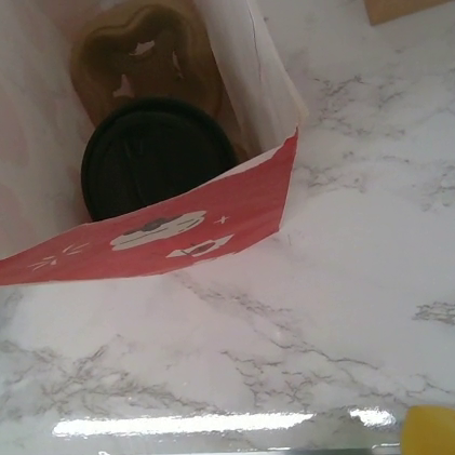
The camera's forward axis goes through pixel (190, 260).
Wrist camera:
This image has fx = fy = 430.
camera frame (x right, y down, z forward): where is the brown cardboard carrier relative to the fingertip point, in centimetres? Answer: [-3.9, -20.6, 24.4]
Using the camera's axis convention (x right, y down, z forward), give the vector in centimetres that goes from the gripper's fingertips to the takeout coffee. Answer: [-2.0, -9.2, 13.4]
